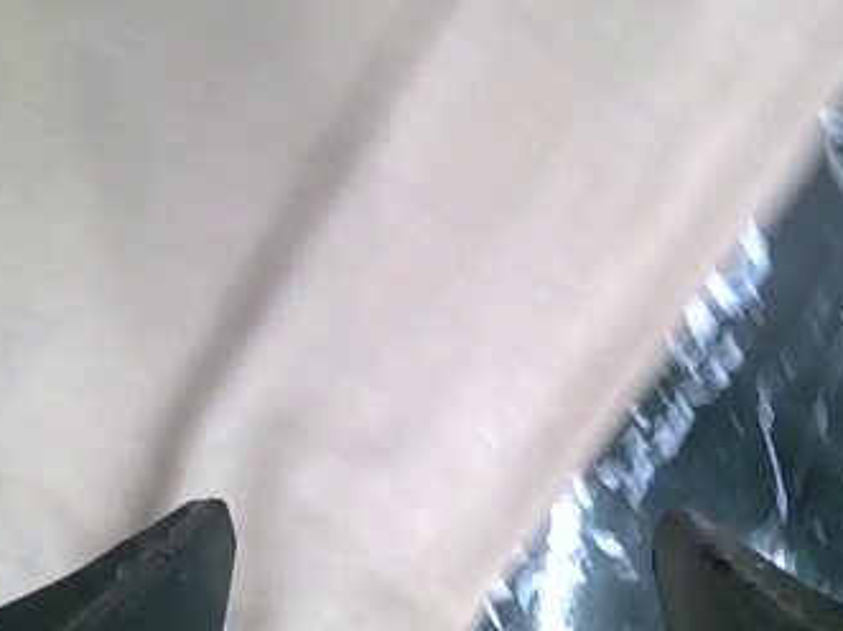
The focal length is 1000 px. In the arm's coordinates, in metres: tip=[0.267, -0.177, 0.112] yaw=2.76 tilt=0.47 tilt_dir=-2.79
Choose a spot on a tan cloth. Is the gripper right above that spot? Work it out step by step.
Tan cloth: at (278, 146)
Going straight down, the gripper lands at: (296, 264)
Error right in the picture ≈ -0.002 m
Error up in the picture ≈ 0.028 m
Picture right, in the arm's axes = (cos(yaw), sin(yaw)) = (cos(2.76), sin(2.76)) = (-0.928, 0.372)
Picture up, in the arm's axes = (-sin(yaw), cos(yaw)) = (-0.372, -0.928)
Move = error right * picture right + error up * picture up = -0.002 * (-0.928, 0.372) + 0.028 * (-0.372, -0.928) = (-0.009, -0.027) m
Goal = tip + move = (0.267, -0.177) + (-0.009, -0.027) = (0.258, -0.204) m
Distance to move = sqrt((-0.009)^2 + (-0.027)^2) = 0.028 m
Lined up (within 0.02 m)? 0.028 >= 0.02, so no
